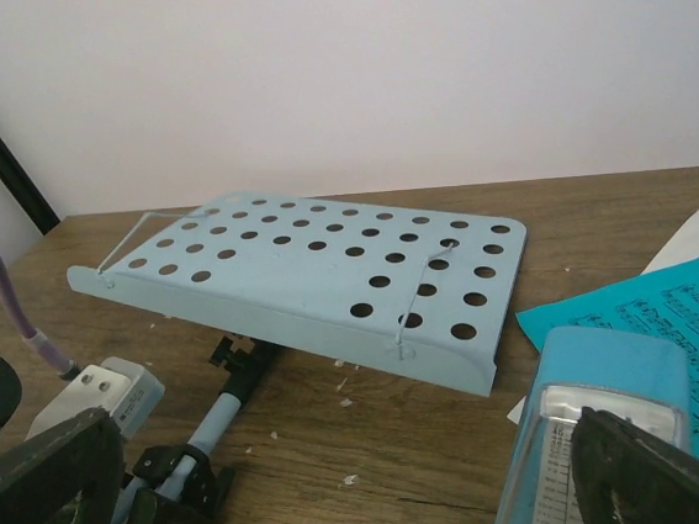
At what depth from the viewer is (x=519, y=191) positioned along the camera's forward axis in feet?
1.87

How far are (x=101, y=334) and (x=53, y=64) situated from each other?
0.39 meters

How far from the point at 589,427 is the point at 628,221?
46.5cm

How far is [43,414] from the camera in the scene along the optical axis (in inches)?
10.48

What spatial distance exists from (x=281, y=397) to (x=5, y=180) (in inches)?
27.74

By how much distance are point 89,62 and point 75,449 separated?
704 millimetres

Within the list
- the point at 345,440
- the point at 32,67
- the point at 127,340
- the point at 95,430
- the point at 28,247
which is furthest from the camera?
the point at 28,247

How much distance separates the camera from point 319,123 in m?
0.61

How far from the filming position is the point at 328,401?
40.1 centimetres

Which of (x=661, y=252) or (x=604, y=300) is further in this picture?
(x=661, y=252)

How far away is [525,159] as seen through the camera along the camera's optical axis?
57.1cm

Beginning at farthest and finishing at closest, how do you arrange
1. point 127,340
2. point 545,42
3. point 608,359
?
1. point 127,340
2. point 545,42
3. point 608,359

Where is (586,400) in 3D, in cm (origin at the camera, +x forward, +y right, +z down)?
(13.5, 6.6, 3.9)

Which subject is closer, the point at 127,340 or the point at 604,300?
the point at 604,300

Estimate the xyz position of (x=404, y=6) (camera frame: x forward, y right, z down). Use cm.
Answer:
(49.7, 5.7, -26.3)

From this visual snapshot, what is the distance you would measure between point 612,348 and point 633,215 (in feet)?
1.34

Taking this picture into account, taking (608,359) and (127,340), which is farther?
(127,340)

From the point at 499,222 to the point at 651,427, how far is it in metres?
0.41

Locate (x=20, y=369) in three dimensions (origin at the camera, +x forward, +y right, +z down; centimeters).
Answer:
(53.5, -37.6, 12.3)

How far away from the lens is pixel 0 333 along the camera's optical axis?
60.2cm

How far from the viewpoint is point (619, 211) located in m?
0.50

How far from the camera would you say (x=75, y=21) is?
0.60 metres

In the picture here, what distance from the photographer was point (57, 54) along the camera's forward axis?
642 millimetres
